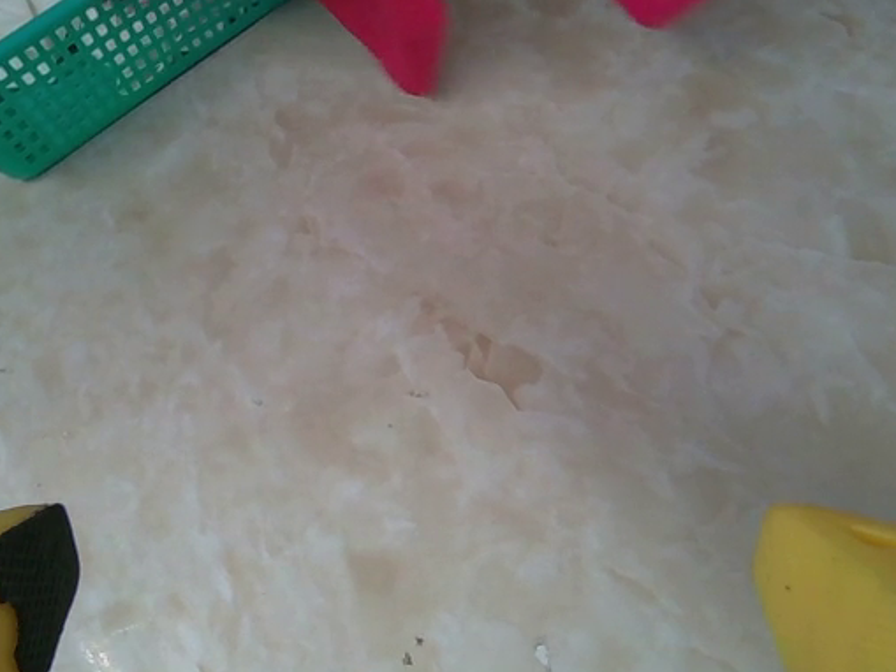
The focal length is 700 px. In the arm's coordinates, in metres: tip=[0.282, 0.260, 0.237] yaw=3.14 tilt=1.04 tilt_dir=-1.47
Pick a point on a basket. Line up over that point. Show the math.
Basket: pixel (48, 87)
Going straight down, the gripper lands at: (510, 667)
Offset right in the image: about -0.253 m
Offset up in the image: about 0.313 m
Image right, in the arm's axes = (cos(yaw), sin(yaw)) = (cos(3.14), sin(3.14)) = (-1.000, 0.002)
Image up, in the arm's axes = (-sin(yaw), cos(yaw)) = (-0.002, -1.000)
Move = offset right * image right + offset up * image up = -0.253 * (-1.000, 0.002) + 0.313 * (-0.002, -1.000) = (0.252, -0.314) m
Goal = tip + move = (0.282, 0.260) + (0.252, -0.314) = (0.534, -0.054) m
Length of the move = sqrt(0.252^2 + (-0.314)^2) = 0.403 m
Already lined up (within 0.02 m)? 0.403 >= 0.02, so no
